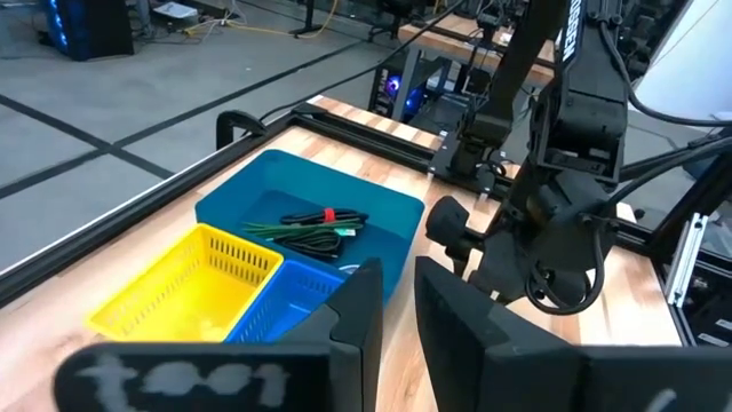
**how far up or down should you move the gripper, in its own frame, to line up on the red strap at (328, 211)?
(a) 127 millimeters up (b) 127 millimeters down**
b

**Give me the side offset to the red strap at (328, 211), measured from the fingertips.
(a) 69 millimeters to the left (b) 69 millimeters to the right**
a

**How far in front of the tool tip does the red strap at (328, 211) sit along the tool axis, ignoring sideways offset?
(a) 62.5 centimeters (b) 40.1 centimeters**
b

